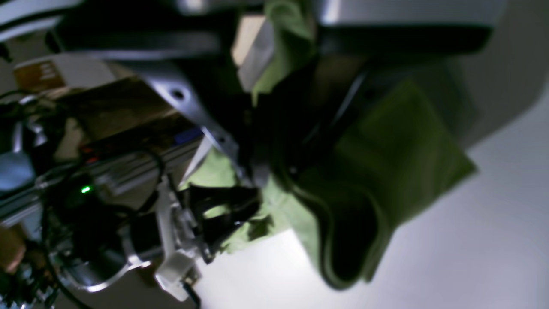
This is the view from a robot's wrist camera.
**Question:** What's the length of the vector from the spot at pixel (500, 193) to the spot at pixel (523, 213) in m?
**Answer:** 0.02 metres

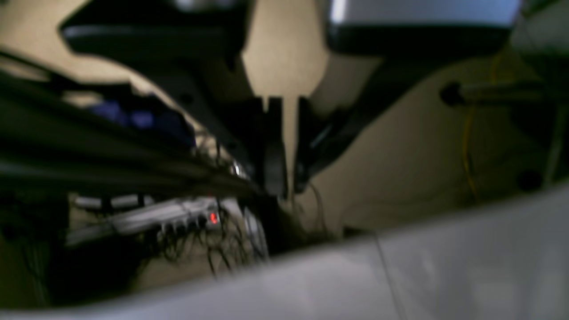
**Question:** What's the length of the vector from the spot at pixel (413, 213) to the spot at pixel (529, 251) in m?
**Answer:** 0.65 metres

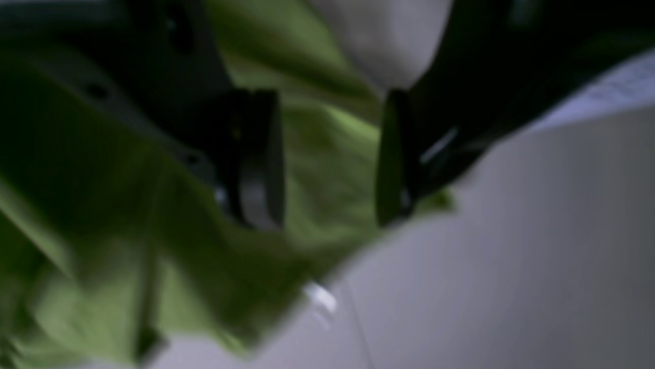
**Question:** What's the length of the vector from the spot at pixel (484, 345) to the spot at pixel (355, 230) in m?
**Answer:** 0.18 metres

